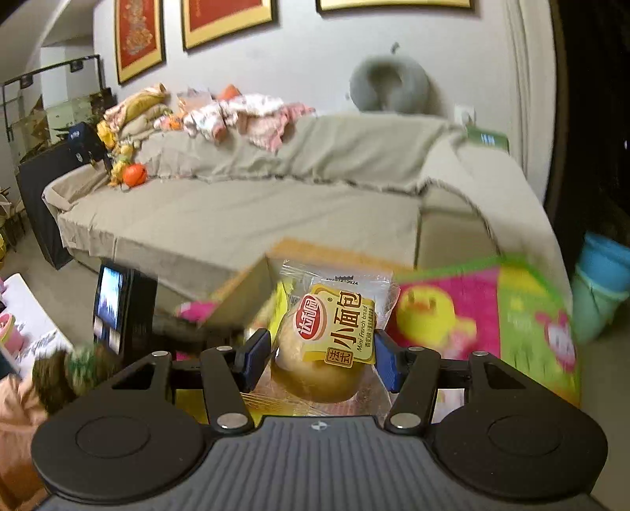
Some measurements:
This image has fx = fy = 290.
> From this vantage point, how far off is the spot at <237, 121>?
1.15m.
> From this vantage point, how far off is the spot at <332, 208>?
0.90m.
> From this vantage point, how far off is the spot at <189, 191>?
1.22m.
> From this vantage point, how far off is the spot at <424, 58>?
0.94m.
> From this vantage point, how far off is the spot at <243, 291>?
0.39m.
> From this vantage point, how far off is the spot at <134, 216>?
1.08m.
